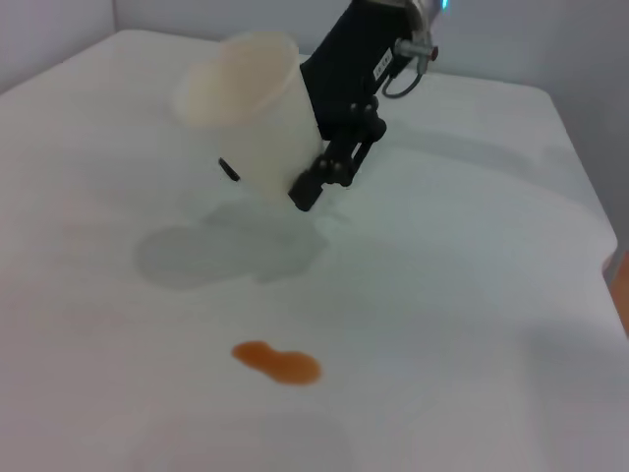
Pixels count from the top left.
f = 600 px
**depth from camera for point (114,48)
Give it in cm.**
78.9 cm

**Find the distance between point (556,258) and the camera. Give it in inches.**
18.0 in

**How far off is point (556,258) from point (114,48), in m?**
0.611 m

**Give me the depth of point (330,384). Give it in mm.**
326 mm

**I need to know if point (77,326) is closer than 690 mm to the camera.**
Yes

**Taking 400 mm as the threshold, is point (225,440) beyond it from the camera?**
No

